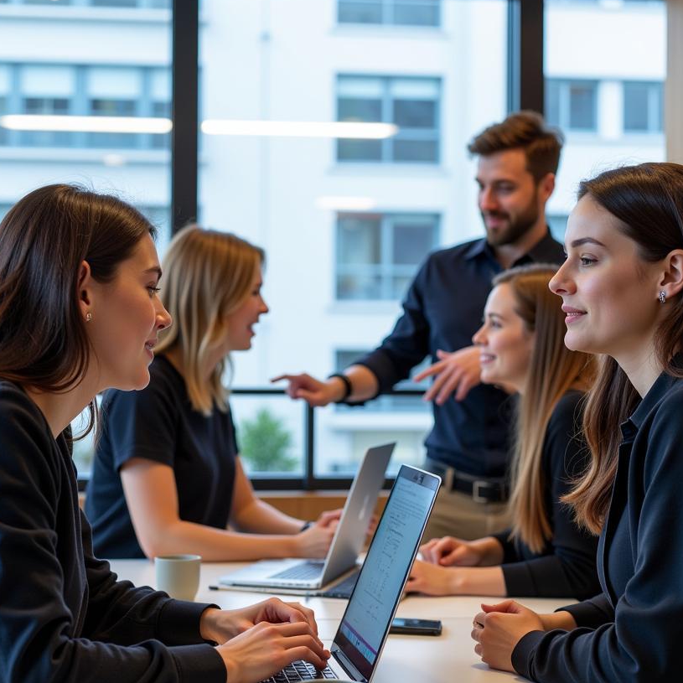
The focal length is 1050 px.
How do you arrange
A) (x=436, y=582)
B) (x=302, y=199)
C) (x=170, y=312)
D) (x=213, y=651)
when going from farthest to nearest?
(x=302, y=199) → (x=170, y=312) → (x=436, y=582) → (x=213, y=651)

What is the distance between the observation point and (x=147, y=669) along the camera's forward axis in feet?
4.26

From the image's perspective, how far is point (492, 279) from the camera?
125 inches

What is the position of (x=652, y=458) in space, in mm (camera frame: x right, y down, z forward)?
(405, 153, 1368)

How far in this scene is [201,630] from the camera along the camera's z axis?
1608mm

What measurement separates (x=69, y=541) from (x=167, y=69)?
2736mm

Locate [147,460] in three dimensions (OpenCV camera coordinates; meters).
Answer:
(-0.43, 0.26, 2.31)

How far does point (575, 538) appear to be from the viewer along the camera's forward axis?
2018mm

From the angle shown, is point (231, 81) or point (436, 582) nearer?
point (436, 582)

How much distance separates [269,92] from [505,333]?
1756 millimetres

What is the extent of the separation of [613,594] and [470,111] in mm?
2692

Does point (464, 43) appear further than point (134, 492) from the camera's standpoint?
Yes

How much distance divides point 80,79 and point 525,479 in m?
2.43

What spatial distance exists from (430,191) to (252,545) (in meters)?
1.86

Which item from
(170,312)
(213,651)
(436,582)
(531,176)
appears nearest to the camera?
(213,651)

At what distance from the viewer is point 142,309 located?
1.56 m

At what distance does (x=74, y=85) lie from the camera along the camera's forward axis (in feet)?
12.3

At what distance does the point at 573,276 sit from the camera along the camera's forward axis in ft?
5.33

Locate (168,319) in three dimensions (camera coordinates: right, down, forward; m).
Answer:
(-0.28, -0.04, 1.72)

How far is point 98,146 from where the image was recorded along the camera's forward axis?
376 cm

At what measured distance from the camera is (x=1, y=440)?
1.23 m

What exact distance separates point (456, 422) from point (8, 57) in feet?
6.86

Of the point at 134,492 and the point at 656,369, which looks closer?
the point at 656,369
